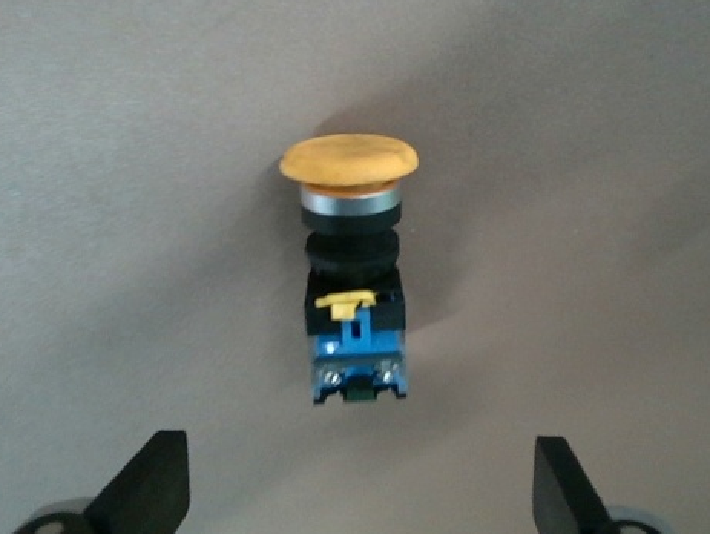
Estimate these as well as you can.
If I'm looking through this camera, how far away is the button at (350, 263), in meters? That's 0.166 meters.
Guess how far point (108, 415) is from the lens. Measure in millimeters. It's roughly 226 millimeters from the lens.
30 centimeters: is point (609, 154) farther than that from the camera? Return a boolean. false
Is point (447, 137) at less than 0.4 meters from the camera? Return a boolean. true
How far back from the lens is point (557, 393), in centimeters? Around 22.5 centimeters.
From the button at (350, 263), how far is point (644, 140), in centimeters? They're about 10.4 centimeters apart.
